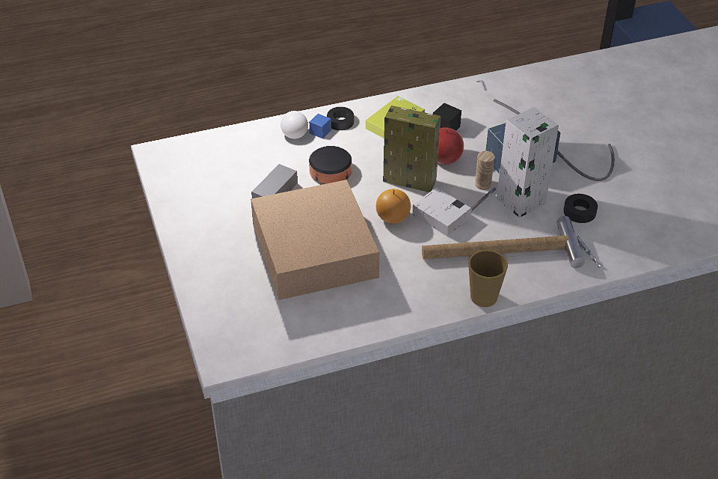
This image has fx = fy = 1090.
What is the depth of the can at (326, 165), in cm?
215.4
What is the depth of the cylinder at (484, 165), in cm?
223.7
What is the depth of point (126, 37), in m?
3.95
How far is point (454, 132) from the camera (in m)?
2.16
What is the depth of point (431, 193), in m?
2.09
